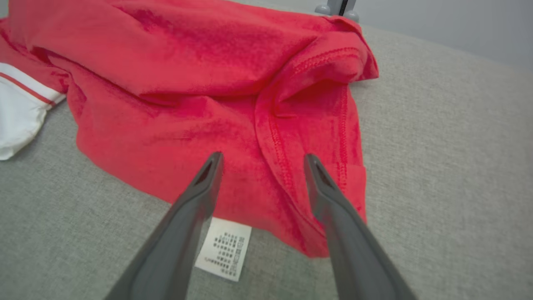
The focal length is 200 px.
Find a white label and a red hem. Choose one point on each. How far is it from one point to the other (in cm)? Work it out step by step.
White label: pixel (225, 248), depth ≈ 11.7 cm
Red hem: pixel (282, 158), depth ≈ 13.5 cm
Offset in the image plane ≈ 6.2 cm
Depth offset = 13.5 - 11.7 = 1.8 cm
Distance = √(offset in the image plane² + depth offset²) = √(6.2² + 1.8²) = 6.5 cm
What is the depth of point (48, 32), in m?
0.155
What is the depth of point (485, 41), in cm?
41.3
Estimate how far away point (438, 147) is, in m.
0.154
